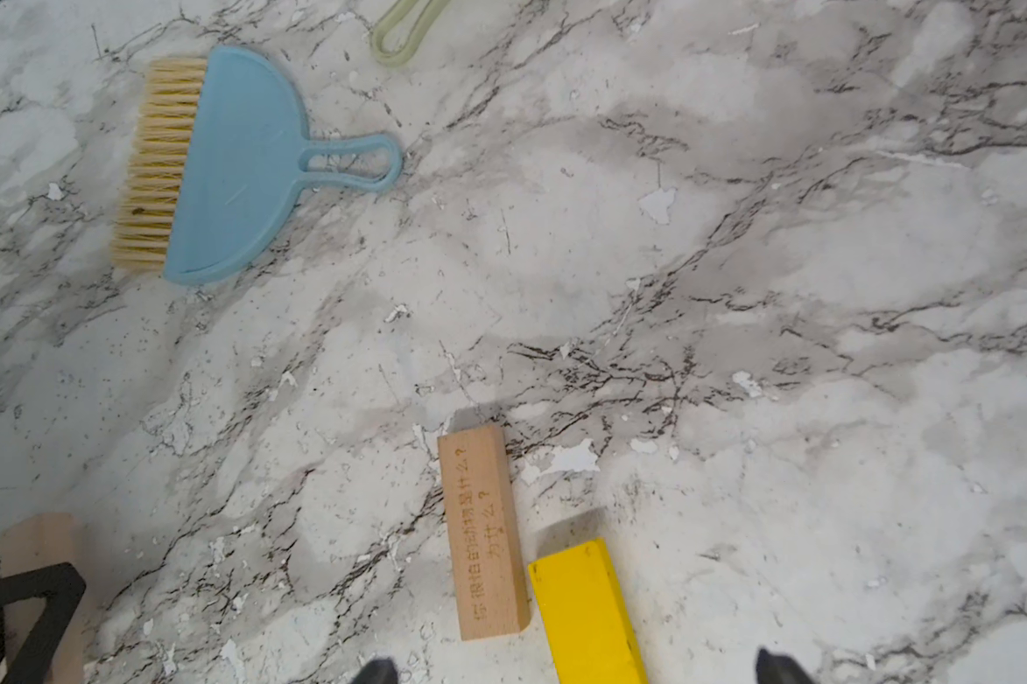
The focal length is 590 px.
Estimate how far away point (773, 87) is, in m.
0.251
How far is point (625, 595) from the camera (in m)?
0.231
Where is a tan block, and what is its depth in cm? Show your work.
Position in the image: (481, 532)
Opposite edges: (447, 536), (518, 526)
Apparent size = √((518 - 447)² + (536 - 526)²) = 72 px
True size ≈ 2.9 cm
Distance from the camera = focal length × true size / apparent size = 590 × 2.9 / 72 = 23.8 cm
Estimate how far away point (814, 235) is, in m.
0.237
